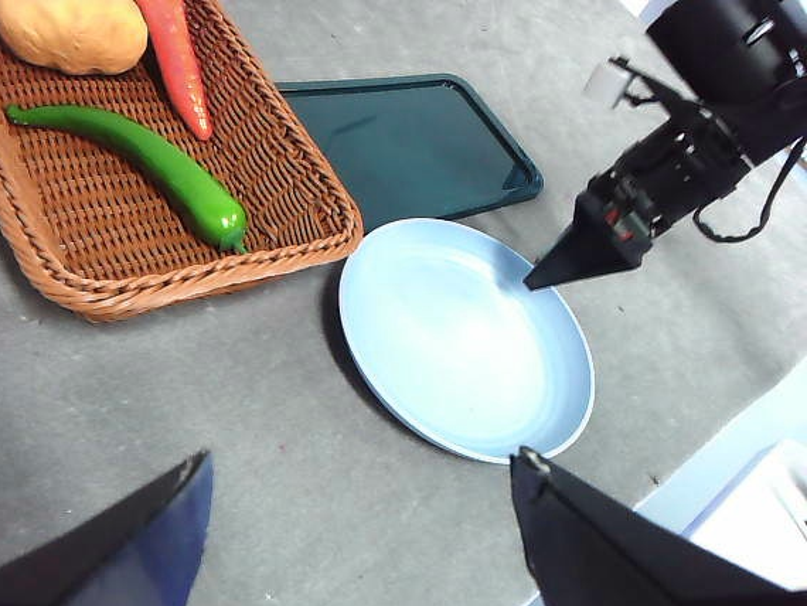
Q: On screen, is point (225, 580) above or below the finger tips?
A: below
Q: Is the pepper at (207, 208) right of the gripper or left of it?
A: left
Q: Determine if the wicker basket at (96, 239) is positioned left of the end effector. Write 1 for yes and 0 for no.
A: 1
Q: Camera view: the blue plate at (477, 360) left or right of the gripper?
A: right
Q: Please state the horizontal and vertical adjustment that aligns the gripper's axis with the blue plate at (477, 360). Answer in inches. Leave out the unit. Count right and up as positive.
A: 3, -4
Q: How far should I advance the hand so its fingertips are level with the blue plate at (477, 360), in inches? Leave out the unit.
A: 12
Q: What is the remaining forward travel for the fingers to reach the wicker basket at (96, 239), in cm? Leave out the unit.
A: 26
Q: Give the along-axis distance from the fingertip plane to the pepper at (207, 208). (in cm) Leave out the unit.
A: 27
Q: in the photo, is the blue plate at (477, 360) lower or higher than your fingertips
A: higher
